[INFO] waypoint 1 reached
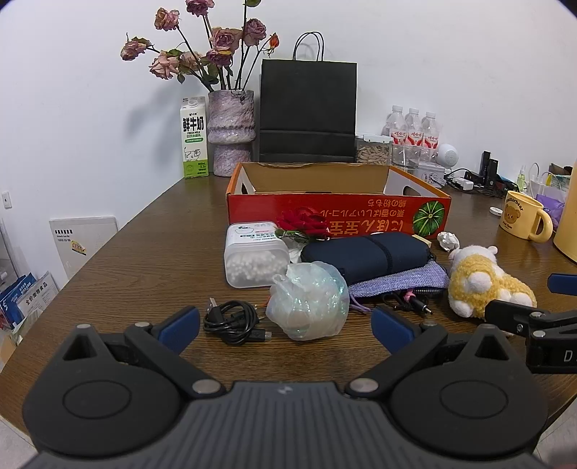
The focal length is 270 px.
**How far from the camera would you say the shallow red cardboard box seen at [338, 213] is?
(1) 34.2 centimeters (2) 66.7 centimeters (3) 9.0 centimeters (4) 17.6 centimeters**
(1) 34.2 centimeters

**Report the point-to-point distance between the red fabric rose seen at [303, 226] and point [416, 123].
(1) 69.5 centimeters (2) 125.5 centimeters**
(1) 69.5 centimeters

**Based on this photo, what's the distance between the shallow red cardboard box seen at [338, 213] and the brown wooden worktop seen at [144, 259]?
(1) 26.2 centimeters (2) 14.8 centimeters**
(1) 26.2 centimeters

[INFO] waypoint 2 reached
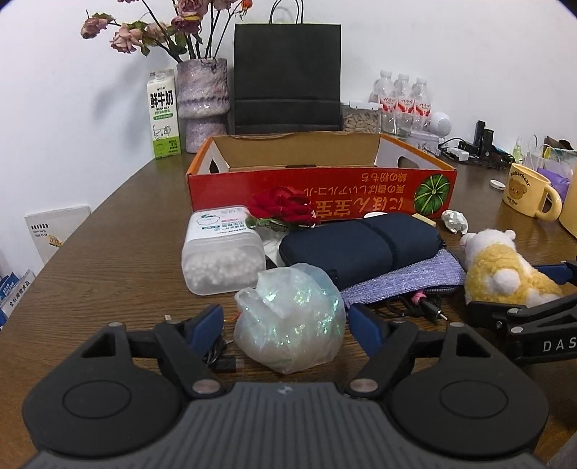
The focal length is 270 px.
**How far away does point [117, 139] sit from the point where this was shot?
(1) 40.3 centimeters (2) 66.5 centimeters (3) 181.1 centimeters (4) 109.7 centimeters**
(2) 66.5 centimeters

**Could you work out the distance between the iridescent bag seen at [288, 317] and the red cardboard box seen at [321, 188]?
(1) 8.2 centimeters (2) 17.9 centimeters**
(2) 17.9 centimeters

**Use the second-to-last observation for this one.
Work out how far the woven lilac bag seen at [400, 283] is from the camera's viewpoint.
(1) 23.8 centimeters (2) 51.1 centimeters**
(1) 23.8 centimeters

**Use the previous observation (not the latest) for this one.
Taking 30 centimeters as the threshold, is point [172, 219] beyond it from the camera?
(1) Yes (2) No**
(1) Yes

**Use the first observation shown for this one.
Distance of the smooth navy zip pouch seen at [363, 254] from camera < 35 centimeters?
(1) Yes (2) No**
(1) Yes

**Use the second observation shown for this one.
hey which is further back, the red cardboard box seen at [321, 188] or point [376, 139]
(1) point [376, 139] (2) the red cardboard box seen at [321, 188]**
(1) point [376, 139]

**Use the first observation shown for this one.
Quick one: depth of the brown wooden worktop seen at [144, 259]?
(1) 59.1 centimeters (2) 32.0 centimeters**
(2) 32.0 centimeters

